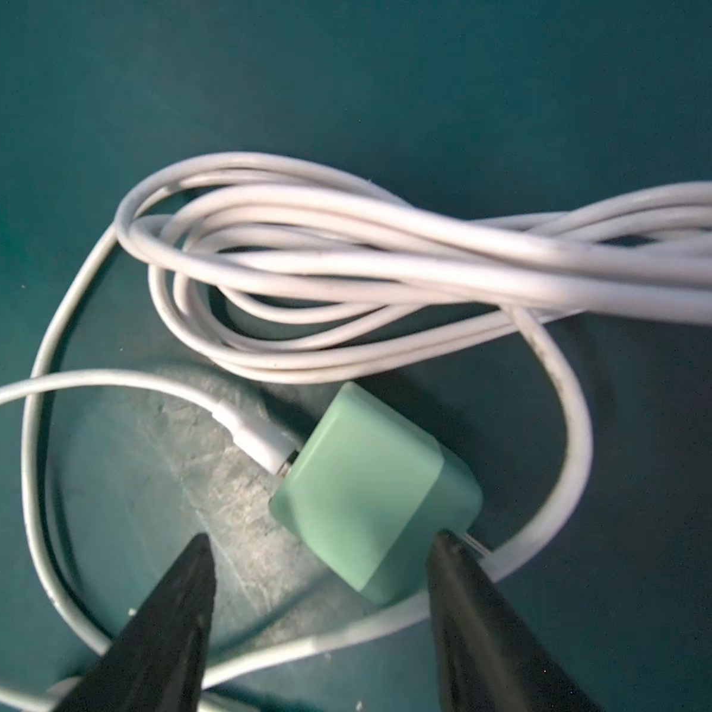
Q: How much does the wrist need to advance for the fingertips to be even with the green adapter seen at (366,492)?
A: About 0.6 inches.
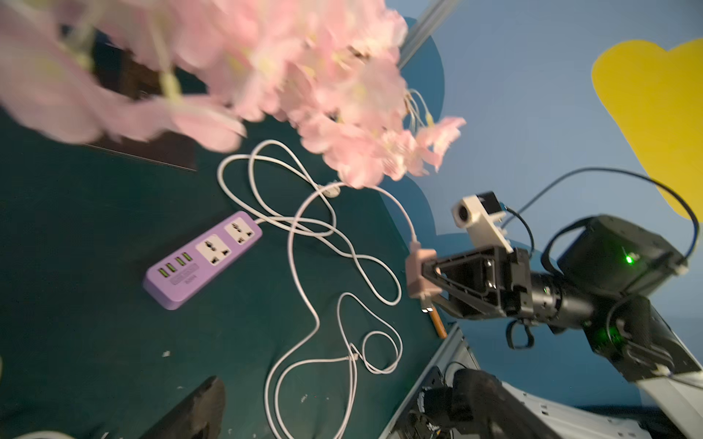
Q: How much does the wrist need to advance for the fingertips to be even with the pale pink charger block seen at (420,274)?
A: About 6.3 inches.
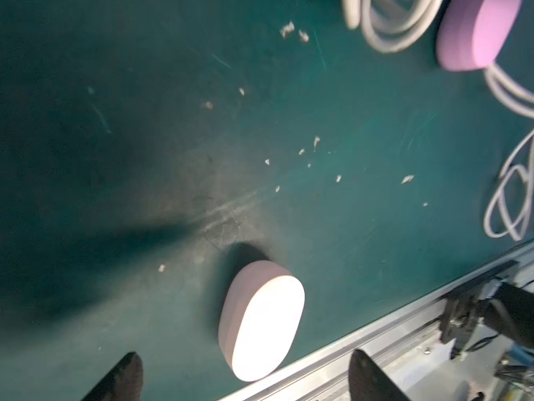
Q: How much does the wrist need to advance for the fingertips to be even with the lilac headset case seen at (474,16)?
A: About 5.0 inches.
